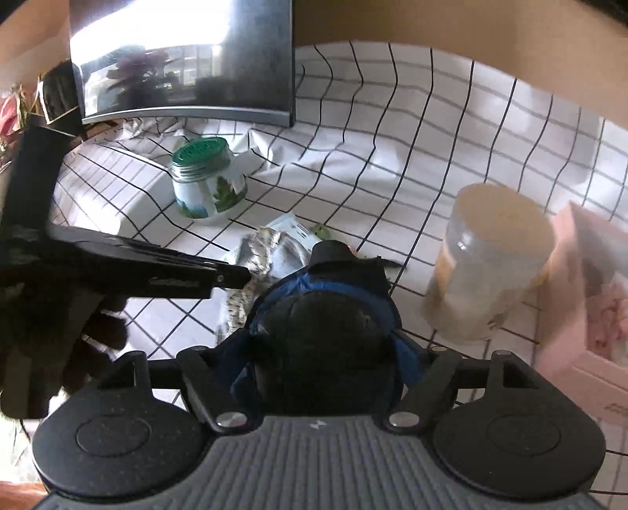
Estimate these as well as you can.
(1) Distance between the surface at (431, 61) and the surface at (323, 196) please
No need to be exact.
Solution: About 8 inches
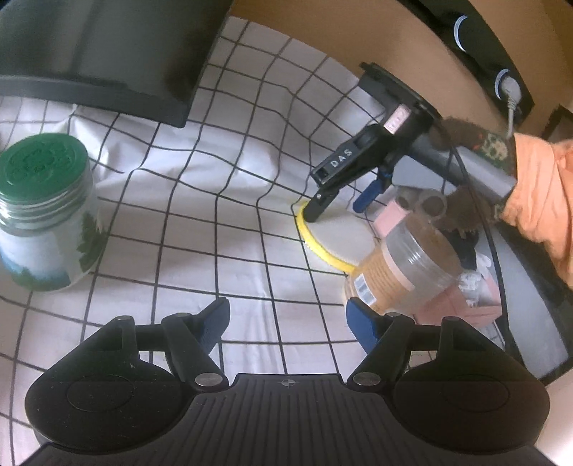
(2) Distance between the surface at (165, 184) and the surface at (350, 340) please
No need to be exact.
Solution: About 9 inches
